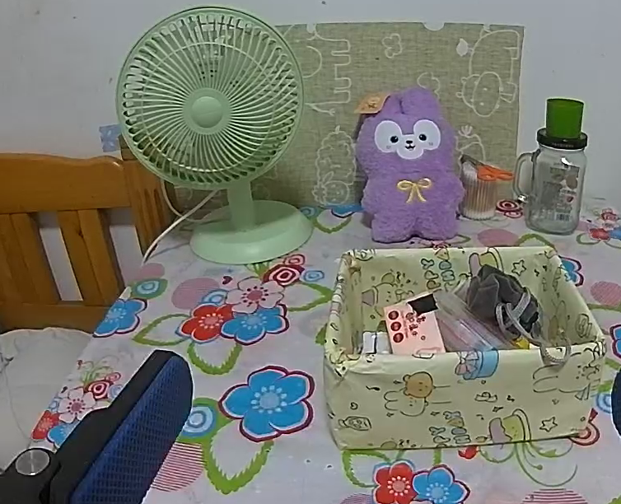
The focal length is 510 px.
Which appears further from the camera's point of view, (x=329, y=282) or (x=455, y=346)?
(x=329, y=282)

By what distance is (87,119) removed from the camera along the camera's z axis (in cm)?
77.2

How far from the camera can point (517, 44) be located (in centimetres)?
66.7

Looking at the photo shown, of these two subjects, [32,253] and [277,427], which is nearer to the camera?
[277,427]

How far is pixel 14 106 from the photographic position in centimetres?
76.7

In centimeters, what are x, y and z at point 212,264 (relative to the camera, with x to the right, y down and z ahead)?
(-13.0, 1.8, 65.8)

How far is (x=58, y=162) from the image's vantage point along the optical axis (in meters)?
0.779

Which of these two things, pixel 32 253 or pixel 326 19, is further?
pixel 32 253

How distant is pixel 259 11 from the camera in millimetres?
681

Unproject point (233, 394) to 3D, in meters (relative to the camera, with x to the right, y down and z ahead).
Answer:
(-0.072, 0.127, 0.441)

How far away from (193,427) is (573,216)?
1.808 feet

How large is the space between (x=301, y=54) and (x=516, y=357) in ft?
1.837

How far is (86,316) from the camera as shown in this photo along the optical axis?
918 mm

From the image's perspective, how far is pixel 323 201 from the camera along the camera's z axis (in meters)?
0.811

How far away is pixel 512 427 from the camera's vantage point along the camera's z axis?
33.7cm

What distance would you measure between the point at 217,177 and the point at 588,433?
1.538ft

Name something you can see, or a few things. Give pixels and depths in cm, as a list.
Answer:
- pale yellow fabric box [460,398]: 32.6 cm
- purple plush rabbit [413,166]: 65.1 cm
- green desk fan [217,129]: 53.4 cm

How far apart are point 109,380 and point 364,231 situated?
404mm
